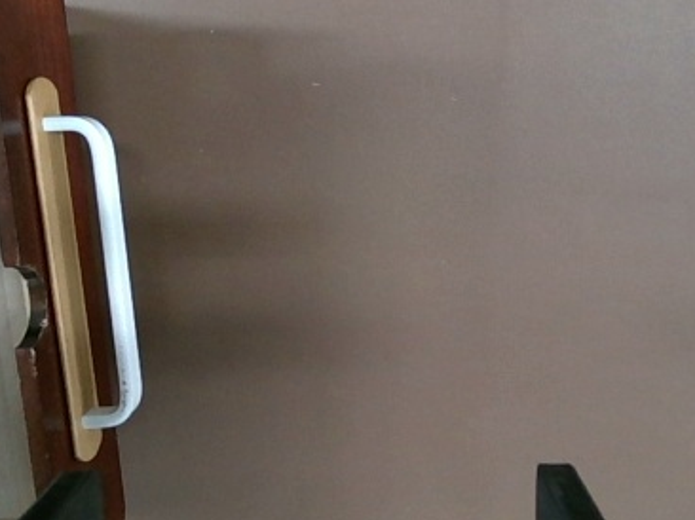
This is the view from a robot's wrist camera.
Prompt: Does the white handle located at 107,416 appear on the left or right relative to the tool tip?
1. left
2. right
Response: 1

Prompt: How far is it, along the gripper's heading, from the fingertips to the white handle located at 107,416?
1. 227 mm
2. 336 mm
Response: 1

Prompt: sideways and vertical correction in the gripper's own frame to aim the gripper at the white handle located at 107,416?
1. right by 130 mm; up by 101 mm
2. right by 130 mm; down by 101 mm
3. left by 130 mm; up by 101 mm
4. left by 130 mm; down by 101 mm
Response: 4

